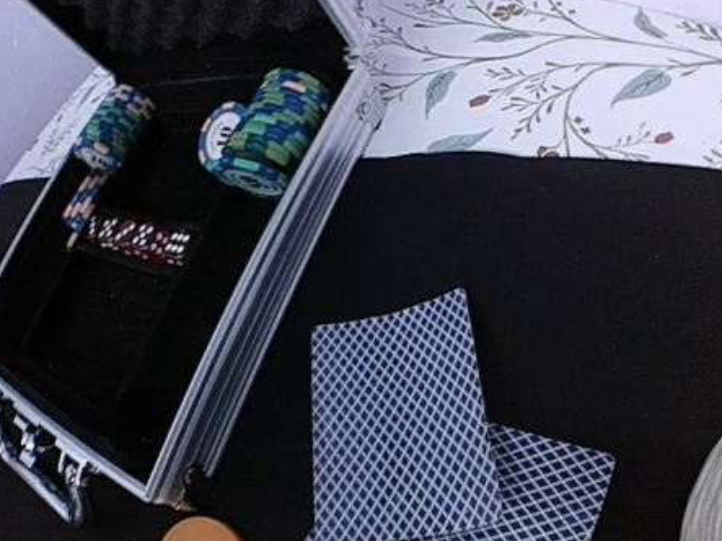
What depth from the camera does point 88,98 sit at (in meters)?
0.433

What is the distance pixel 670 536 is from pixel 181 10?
322 mm

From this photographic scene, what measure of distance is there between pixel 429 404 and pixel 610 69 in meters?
0.173

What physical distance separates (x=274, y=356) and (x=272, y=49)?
0.499ft

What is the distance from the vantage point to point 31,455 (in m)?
0.225

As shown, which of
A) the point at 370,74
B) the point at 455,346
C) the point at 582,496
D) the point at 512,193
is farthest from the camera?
the point at 370,74

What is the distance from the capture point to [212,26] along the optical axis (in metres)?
0.278

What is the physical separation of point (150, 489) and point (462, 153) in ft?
0.594

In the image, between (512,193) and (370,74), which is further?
(370,74)

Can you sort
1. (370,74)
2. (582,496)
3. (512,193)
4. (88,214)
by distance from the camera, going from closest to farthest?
(582,496) < (512,193) < (370,74) < (88,214)

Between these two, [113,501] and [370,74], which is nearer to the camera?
[113,501]

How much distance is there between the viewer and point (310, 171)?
22.4cm

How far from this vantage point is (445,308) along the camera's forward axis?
19.5cm

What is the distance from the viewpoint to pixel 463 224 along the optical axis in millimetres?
214

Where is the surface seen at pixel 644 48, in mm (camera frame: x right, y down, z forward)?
(132, -107, 226)

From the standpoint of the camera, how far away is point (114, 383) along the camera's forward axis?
232 millimetres

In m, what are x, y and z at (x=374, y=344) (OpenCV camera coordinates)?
(0.005, 0.027, 0.199)

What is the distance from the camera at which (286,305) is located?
0.739ft

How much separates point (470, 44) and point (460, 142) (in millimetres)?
70

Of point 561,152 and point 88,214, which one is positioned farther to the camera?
point 88,214

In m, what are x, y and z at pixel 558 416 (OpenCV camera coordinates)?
(0.062, 0.046, 0.165)

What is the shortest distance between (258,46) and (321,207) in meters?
0.102

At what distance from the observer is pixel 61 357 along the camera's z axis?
0.259 metres
